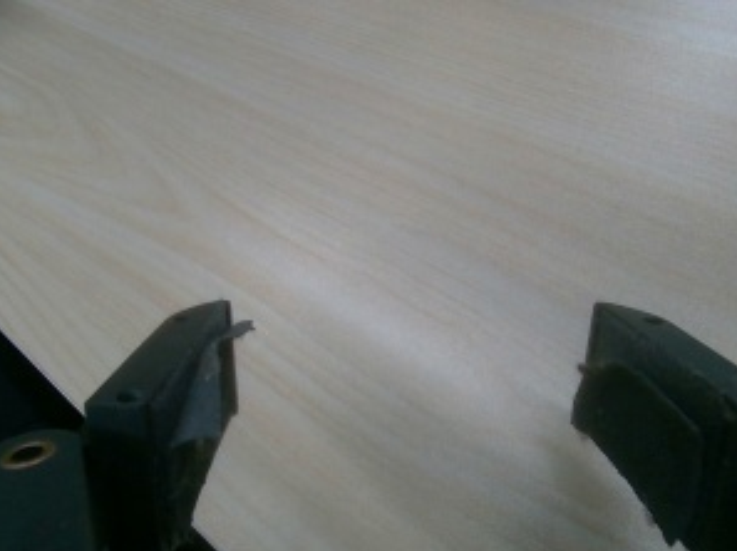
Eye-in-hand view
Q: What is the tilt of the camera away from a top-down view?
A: around 32°
